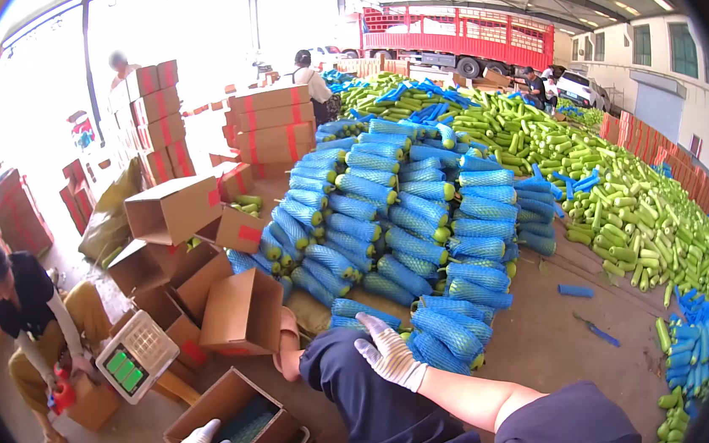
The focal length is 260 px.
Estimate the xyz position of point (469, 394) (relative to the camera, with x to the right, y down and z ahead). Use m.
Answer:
(0.167, 0.246, 0.286)

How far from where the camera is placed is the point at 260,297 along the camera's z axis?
0.77 metres

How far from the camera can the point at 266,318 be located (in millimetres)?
753

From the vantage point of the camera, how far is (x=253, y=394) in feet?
1.55

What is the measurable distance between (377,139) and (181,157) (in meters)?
1.23

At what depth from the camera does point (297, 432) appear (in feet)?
1.68

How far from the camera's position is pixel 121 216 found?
1.25 meters

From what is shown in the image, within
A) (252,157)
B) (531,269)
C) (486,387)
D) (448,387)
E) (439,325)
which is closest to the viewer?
(486,387)

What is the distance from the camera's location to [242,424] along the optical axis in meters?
0.46

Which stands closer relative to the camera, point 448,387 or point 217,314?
point 448,387

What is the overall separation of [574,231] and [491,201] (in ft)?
2.62

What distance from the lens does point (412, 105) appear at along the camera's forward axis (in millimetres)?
2250

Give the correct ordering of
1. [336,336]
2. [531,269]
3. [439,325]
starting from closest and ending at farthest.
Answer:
[336,336] → [439,325] → [531,269]

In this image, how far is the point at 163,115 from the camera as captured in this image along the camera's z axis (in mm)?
1134

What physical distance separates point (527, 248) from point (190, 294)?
151.3 cm

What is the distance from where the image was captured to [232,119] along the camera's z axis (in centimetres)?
168.7

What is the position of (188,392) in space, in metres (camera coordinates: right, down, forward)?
(-0.512, 0.530, 0.552)

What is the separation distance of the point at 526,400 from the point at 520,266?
3.225 ft

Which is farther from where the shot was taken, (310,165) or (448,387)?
(310,165)

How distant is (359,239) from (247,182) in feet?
3.46

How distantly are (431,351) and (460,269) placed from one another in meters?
0.33

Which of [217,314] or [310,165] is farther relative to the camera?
[310,165]

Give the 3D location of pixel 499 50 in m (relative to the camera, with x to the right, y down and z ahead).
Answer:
(3.830, -4.500, 4.934)
